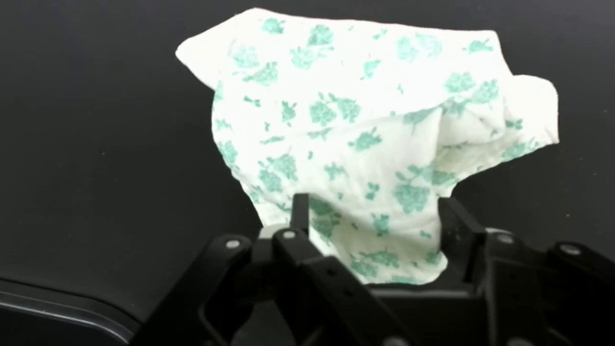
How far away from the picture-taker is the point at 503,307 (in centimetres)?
8.1

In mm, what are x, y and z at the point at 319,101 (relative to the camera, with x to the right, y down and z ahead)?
(6, -37, 185)

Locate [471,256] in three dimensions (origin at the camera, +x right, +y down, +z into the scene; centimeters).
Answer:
(6.1, 3.1, 13.1)

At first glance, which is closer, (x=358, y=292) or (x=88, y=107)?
(x=358, y=292)

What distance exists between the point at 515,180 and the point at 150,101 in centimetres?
23.8

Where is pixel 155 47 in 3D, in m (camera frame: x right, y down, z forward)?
(-0.091, -0.075, 0.215)

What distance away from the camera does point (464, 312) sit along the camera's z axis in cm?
8.9

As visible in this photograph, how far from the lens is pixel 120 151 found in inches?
9.83

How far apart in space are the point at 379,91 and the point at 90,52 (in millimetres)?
179

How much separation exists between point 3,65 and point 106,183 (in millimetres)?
96

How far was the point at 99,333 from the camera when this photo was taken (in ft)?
1.026

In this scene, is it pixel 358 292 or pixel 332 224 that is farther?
pixel 332 224

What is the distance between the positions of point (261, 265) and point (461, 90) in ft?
0.424

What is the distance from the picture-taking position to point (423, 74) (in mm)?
178

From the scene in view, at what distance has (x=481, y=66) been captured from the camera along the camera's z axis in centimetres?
17.4

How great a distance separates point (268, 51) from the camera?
17.6 cm

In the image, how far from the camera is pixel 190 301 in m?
0.089

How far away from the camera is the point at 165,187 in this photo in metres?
0.258

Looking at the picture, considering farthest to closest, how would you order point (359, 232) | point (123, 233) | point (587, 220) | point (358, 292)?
point (123, 233) → point (587, 220) → point (359, 232) → point (358, 292)

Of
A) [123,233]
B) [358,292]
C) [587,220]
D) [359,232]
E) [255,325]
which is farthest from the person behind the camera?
[255,325]

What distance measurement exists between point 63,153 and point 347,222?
0.709ft

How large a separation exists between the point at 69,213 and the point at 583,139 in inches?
14.15

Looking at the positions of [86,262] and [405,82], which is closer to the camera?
[405,82]
